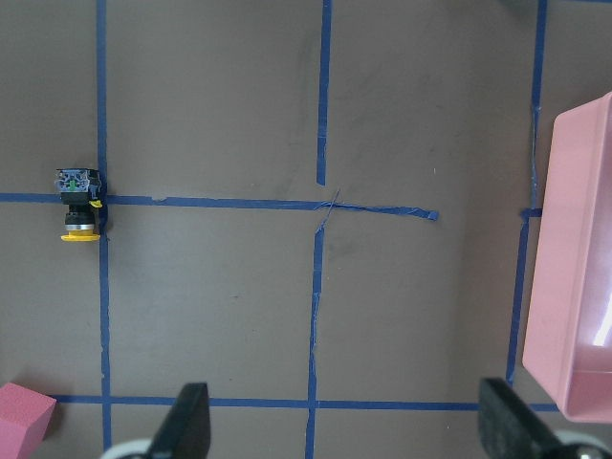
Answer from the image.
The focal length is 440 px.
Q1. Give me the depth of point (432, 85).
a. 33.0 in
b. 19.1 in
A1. b.

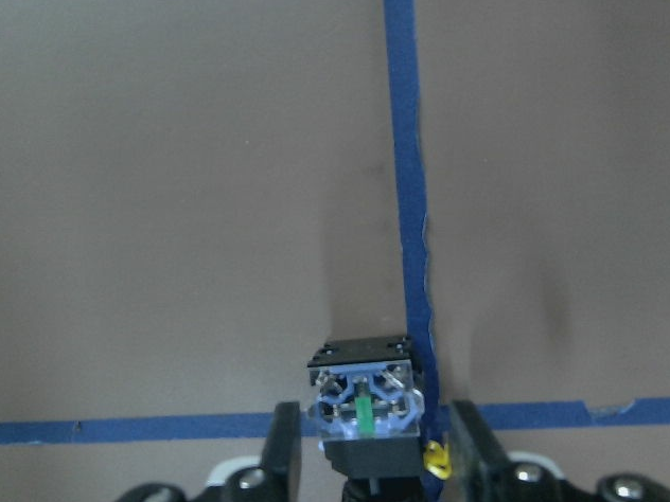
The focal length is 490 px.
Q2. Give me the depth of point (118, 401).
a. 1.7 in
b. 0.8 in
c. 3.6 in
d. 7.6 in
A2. d.

